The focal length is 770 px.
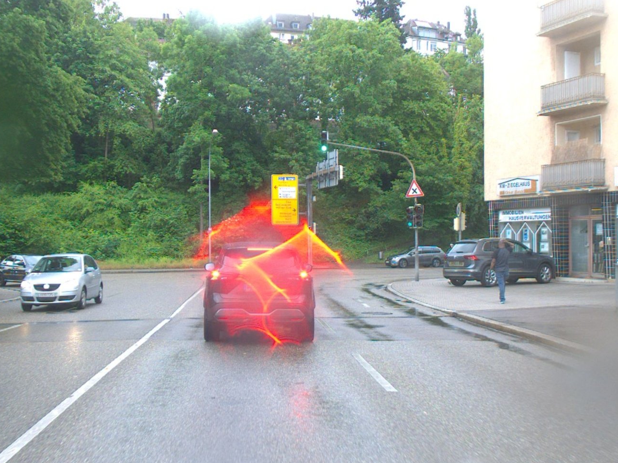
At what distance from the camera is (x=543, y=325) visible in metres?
14.8

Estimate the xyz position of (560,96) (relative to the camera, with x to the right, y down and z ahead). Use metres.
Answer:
(9.22, -4.73, 28.94)

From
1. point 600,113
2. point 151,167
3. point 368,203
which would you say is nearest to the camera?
point 600,113

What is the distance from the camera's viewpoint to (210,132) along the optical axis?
2347 inches

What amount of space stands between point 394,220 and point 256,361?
5300cm

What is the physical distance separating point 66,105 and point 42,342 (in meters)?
13.3

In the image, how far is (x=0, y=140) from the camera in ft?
78.5

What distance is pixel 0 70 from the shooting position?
2285 centimetres

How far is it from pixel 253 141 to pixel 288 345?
182ft

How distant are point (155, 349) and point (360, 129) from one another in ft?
185

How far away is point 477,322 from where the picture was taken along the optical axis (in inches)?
653

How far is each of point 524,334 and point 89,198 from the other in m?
52.4

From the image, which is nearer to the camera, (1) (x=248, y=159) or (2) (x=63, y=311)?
(2) (x=63, y=311)

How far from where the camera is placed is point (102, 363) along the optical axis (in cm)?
1009

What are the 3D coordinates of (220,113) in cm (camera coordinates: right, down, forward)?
(-693, -880, 6025)

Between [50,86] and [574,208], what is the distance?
1979cm

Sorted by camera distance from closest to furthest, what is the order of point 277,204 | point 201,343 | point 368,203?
point 201,343 < point 277,204 < point 368,203

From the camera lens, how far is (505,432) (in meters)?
6.57

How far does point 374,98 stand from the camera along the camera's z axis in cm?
6493

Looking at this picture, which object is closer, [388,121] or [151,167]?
[388,121]

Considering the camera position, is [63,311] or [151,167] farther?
[151,167]

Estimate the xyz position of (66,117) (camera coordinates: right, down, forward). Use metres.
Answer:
(-8.45, -3.78, 26.65)

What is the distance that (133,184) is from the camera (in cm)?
6859
